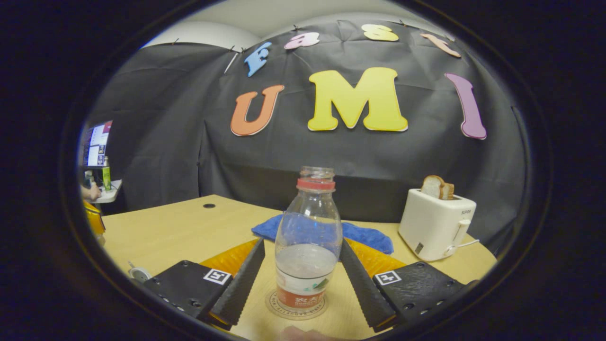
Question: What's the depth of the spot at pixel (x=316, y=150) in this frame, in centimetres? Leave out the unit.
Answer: 53.6

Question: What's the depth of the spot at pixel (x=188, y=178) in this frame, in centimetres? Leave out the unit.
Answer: 85.1

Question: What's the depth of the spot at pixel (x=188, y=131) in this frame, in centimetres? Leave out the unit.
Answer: 82.2

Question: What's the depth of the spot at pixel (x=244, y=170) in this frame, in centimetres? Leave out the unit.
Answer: 70.6

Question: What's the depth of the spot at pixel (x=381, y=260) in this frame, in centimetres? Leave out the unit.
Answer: 8.9

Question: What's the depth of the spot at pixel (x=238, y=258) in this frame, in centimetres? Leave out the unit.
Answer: 9.6

